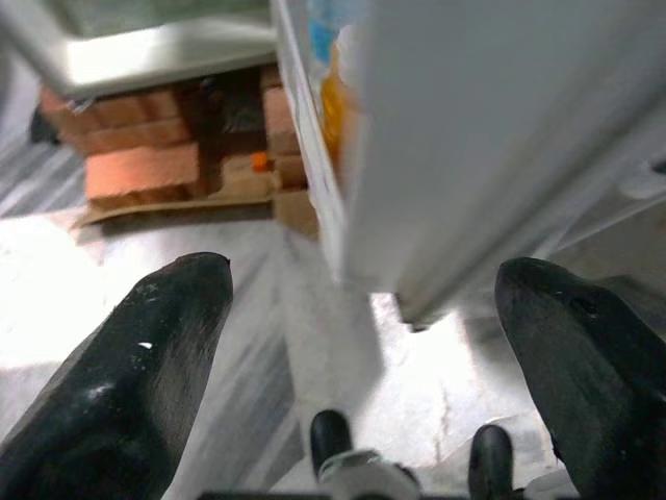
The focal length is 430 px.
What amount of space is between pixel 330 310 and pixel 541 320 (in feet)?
2.16

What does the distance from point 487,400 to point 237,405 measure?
16.03 inches

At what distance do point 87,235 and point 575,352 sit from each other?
2.952ft

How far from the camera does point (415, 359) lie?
2.302ft

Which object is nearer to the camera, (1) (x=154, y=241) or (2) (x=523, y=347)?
(2) (x=523, y=347)

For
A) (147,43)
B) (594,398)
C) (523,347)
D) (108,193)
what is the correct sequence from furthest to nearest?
(108,193) → (147,43) → (523,347) → (594,398)

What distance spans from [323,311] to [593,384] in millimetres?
674

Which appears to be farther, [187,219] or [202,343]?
[187,219]

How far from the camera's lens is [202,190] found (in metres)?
0.79

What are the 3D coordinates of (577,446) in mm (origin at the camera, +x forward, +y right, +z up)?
(71, 40, -33)

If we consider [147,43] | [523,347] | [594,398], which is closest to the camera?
[594,398]

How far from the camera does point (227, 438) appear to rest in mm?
664

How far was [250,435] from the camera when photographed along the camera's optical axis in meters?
0.67

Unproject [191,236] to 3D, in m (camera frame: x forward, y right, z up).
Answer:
(0.796, -0.281, 0.024)

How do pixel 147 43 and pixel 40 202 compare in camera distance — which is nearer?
pixel 147 43

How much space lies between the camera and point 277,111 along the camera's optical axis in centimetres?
66.4

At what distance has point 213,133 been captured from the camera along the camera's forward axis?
2.791 ft

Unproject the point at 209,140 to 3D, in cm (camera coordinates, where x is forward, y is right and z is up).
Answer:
(84.4, -26.2, 22.0)

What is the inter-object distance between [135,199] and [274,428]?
1.566 feet

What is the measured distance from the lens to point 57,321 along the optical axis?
2.489 ft

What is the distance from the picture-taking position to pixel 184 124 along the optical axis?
2.508ft

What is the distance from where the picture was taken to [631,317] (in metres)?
0.07

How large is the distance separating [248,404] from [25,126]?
2.506 ft
